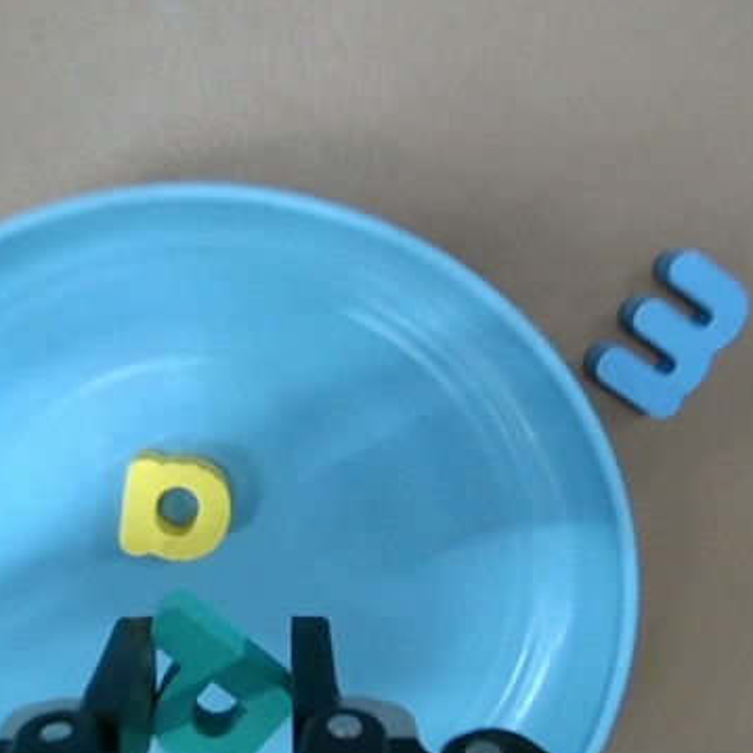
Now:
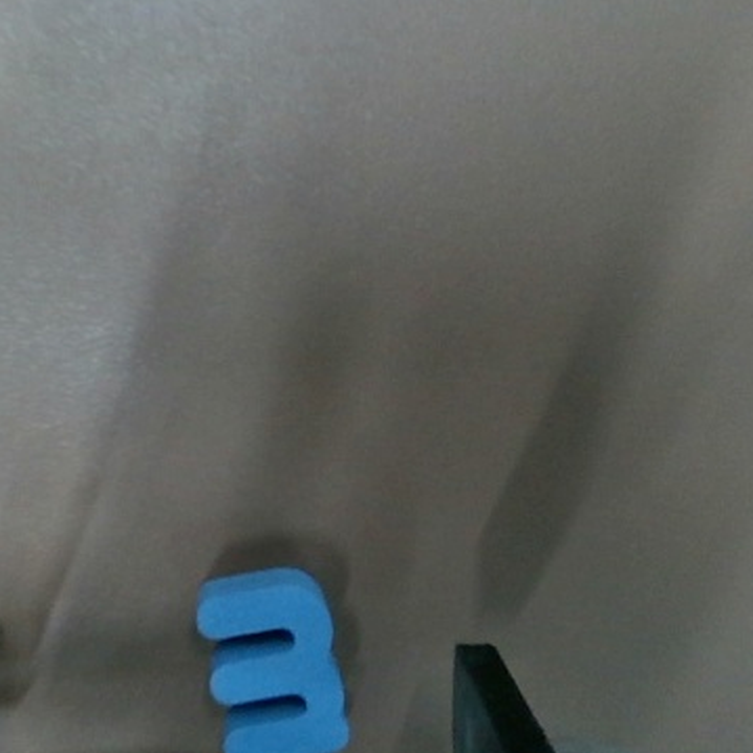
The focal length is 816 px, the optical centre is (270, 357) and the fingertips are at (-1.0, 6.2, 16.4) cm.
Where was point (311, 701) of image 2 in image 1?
[679, 369]
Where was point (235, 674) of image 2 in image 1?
[658, 316]
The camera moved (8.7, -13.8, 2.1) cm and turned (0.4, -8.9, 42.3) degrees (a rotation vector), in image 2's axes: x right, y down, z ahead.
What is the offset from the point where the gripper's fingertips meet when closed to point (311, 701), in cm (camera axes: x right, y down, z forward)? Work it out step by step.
Match in image 1: (679, 369)
Lens distortion: small
With the camera's turn undone = (679, 369) rotated by (-0.4, 8.9, -42.3) degrees = (731, 25)
Parallax in y = 25 - 701 = -676 px
Pixels from centre = 25 - 357 = -332 px
Depth = (focal length * move down - pixels from centre * move ahead) / parallax = (816 * (-13.8) - (-332) * 2.1) / (-676) = (-11260.8 - (-697.2)) / (-676) = -10563.6 / (-676) = 15.6 cm
Right of the camera = (x - centre x) * depth / focal length = (311 - 270) * 15.6 / 816 = 0.8 cm
Down from the camera = (y - centre y) * depth / focal length = (701 - 357) * 15.6 / 816 = 6.6 cm
Offset = (right, down, depth) - fingertips = (0.8, 6.6, 15.6) - (-1.0, 6.2, 16.4) = (1.8, 0.4, -0.8) cm
Between the fingers? yes
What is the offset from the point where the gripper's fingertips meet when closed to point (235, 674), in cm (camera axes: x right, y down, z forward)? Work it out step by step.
Match in image 1: (658, 316)
Lens distortion: small
With the camera's turn undone = (658, 316) rotated by (-0.4, 8.9, -42.3) degrees = (672, 0)
Parallax in y = 0 - 674 = -674 px
Pixels from centre = 0 - 357 = -357 px
Depth = (focal length * move down - pixels from centre * move ahead) / parallax = (816 * (-13.8) - (-357) * 2.1) / (-674) = (-11260.8 - (-749.7)) / (-674) = -10511.1 / (-674) = 15.6 cm
Right of the camera = (x - centre x) * depth / focal length = (235 - 270) * 15.6 / 816 = -0.7 cm
Down from the camera = (y - centre y) * depth / focal length = (674 - 357) * 15.6 / 816 = 6.1 cm
Offset = (right, down, depth) - fingertips = (-0.7, 6.1, 15.6) - (-1.0, 6.2, 16.4) = (0.3, -0.1, -0.8) cm
Between the fingers? yes
